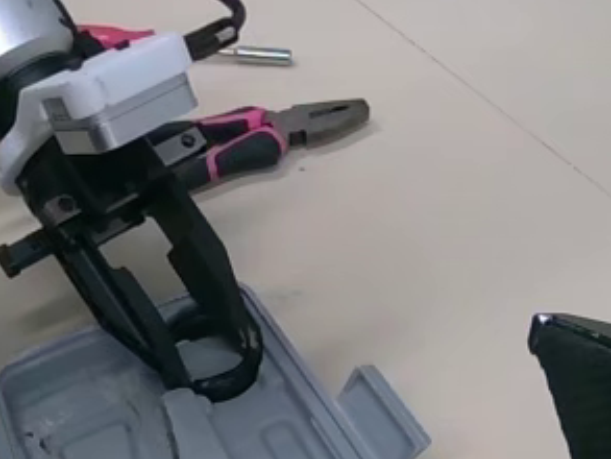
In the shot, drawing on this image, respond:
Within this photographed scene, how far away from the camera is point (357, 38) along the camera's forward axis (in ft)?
1.754

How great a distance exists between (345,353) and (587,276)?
0.115 metres

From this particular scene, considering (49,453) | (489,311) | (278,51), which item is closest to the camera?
(49,453)

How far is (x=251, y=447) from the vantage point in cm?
30.7

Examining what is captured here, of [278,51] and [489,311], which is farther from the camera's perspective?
[278,51]

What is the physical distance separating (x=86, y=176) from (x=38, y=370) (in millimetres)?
84

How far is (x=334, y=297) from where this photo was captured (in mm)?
373

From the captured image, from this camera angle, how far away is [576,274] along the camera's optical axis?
0.384 meters

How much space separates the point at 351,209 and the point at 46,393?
17.4 cm

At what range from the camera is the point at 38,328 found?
0.362 meters

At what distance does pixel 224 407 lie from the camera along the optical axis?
32.1 cm

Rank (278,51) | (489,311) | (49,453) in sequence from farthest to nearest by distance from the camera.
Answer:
1. (278,51)
2. (489,311)
3. (49,453)

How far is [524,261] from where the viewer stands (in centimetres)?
38.9

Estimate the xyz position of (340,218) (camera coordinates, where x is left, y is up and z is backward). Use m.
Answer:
(-0.016, 0.005, -0.413)

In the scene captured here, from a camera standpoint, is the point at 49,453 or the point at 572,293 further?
the point at 572,293

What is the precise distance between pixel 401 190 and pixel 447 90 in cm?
9.2

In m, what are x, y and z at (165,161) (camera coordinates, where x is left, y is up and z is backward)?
(0.056, 0.027, -0.326)

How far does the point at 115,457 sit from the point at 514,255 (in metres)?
0.201

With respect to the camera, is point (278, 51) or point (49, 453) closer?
point (49, 453)

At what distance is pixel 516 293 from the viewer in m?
0.376

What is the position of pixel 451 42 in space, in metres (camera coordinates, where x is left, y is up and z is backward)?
(-0.086, 0.113, -0.526)

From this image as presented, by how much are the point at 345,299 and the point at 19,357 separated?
14.3 centimetres

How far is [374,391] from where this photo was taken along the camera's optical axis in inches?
11.87
